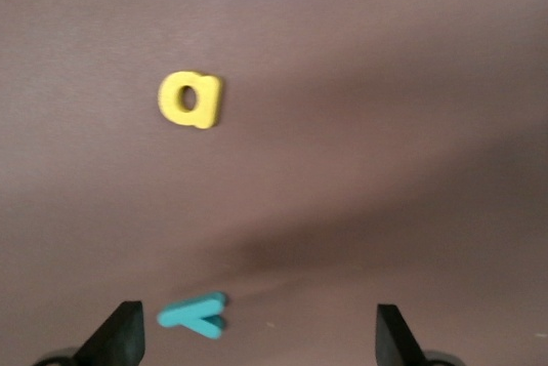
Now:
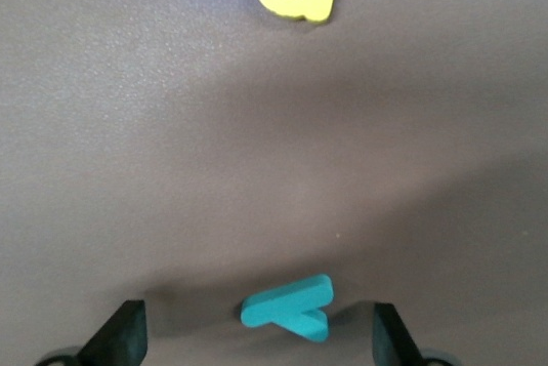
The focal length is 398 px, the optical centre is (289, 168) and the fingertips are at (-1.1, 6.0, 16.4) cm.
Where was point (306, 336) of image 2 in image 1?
[205, 335]
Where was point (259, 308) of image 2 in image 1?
[171, 314]
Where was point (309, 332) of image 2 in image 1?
[207, 332]
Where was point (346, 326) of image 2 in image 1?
[235, 328]
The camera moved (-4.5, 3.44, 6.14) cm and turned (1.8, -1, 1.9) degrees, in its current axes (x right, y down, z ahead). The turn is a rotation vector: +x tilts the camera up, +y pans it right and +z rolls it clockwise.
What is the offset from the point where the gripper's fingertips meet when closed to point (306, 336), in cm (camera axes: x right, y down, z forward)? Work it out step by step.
In image 1: (205, 335)
Lens distortion: small
Without the rotation = (205, 335) rotated by (-1.8, 1, -1.9) degrees = (217, 352)
Disparity in x = 217 - 306 = -89 px
Pixels from centre = 217 - 289 = -72 px
Depth = (focal length · move right - pixels from centre · move ahead) / disparity = (398 · (-4.5) - (-72) · 6.14) / (-89) = (-1791 - (-442.08)) / (-89) = -1348.92 / (-89) = 15.2 cm
Right of the camera = (x - centre x) · depth / focal length = (306 - 289) · 15.2 / 398 = 0.6 cm
Down from the camera = (y - centre y) · depth / focal length = (336 - 168) · 15.2 / 398 = 6.4 cm
From the fingertips = (right, down, depth) - fingertips = (0.6, 6.4, 15.2) - (-1.1, 6.0, 16.4) = (1.7, 0.4, -1.2) cm
Between the fingers? yes
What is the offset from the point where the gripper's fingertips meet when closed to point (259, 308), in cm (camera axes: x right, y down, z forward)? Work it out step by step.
In image 1: (171, 314)
Lens distortion: small
Without the rotation = (171, 314) rotated by (-1.8, 1, -1.9) degrees = (182, 331)
Disparity in x = 182 - 259 = -77 px
Pixels from centre = 182 - 289 = -107 px
Depth = (focal length · move right - pixels from centre · move ahead) / disparity = (398 · (-4.5) - (-107) · 6.14) / (-77) = (-1791 - (-656.98)) / (-77) = -1134.02 / (-77) = 14.7 cm
Right of the camera = (x - centre x) · depth / focal length = (259 - 289) · 14.7 / 398 = -1.1 cm
Down from the camera = (y - centre y) · depth / focal length = (308 - 168) · 14.7 / 398 = 5.2 cm
From the fingertips = (right, down, depth) - fingertips = (-1.1, 5.2, 14.7) - (-1.1, 6.0, 16.4) = (0.0, -0.8, -1.7) cm
Between the fingers? yes
